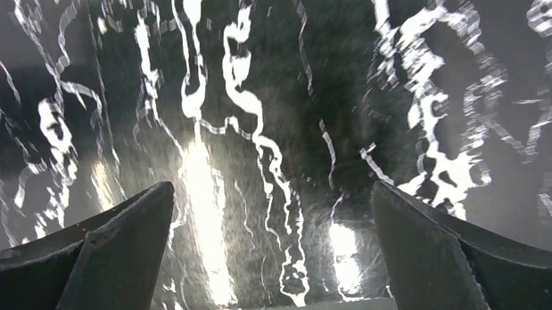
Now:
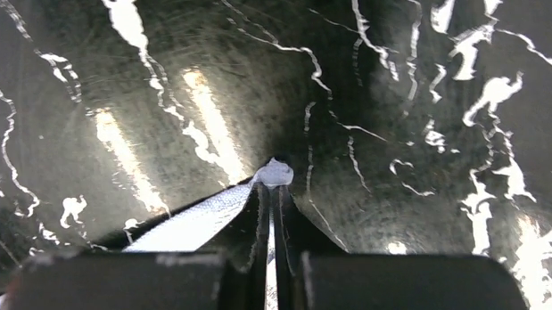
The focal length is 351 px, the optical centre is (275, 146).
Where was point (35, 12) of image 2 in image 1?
out of view
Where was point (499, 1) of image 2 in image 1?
out of view
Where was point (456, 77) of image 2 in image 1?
out of view
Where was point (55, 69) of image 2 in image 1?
out of view
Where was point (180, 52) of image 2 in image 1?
out of view
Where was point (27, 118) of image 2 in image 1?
out of view
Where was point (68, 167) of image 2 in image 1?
out of view
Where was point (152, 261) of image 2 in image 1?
on the gripper
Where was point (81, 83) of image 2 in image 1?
out of view
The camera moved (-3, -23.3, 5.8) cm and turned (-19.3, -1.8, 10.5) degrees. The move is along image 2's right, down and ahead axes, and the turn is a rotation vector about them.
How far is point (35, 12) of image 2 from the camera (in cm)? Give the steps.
Same point in image 1: out of view, so can't triangulate
Depth: about 13.0 cm
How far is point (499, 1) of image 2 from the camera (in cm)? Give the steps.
Same point in image 1: out of view, so can't triangulate
Depth: about 11.2 cm
